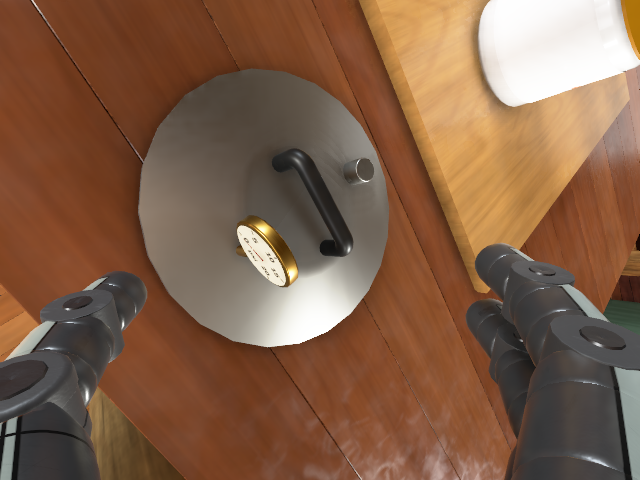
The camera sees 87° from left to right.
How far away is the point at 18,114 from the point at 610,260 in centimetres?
116.4

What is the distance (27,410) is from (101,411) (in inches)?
36.64

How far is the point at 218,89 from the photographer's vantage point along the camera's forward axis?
11.20 inches

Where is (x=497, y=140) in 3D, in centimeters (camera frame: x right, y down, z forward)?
(27.7, -15.5, 52.2)

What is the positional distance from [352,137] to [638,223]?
112.8 cm

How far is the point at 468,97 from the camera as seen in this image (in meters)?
0.48

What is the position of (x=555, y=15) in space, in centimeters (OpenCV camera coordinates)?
(28.3, -27.0, 40.2)

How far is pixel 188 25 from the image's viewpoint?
0.29 m

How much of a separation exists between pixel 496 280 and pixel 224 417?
285mm

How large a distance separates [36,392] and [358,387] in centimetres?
37.1

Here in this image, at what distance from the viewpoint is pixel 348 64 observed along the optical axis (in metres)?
0.39

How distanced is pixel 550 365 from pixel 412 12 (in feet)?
1.54

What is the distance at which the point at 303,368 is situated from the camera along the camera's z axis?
351 mm

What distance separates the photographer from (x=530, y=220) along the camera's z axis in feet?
1.91

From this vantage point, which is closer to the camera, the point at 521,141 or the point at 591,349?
the point at 591,349

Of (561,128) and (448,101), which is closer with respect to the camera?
(448,101)

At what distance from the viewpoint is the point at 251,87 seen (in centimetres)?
29.9

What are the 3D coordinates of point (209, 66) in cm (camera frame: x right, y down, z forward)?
(-9.8, -15.4, 29.7)

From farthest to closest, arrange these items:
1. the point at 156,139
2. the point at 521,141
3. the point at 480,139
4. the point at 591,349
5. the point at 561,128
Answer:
1. the point at 561,128
2. the point at 521,141
3. the point at 480,139
4. the point at 156,139
5. the point at 591,349

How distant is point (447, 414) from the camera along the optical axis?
48.8 cm

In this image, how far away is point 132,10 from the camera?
26.4 cm

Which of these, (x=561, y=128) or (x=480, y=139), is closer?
(x=480, y=139)

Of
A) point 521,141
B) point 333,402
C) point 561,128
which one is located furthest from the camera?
point 561,128
